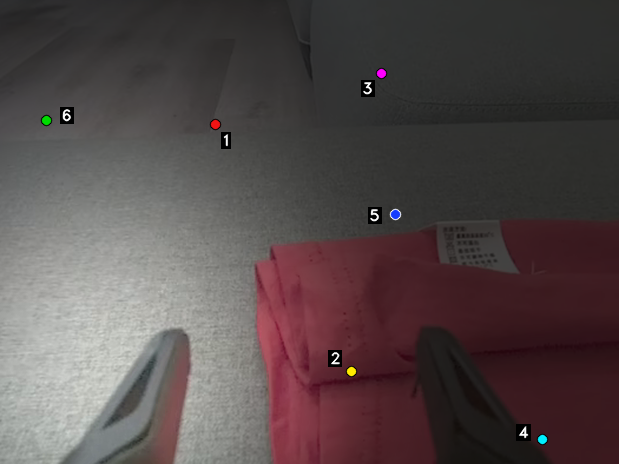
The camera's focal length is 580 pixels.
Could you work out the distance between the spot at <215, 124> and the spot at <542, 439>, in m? 1.420 meters
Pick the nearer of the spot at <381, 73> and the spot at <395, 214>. the spot at <395, 214>
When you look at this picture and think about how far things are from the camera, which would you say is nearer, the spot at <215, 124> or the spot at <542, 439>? the spot at <542, 439>
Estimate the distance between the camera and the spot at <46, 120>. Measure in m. 1.537 meters
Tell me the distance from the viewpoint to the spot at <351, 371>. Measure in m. 0.171 meters
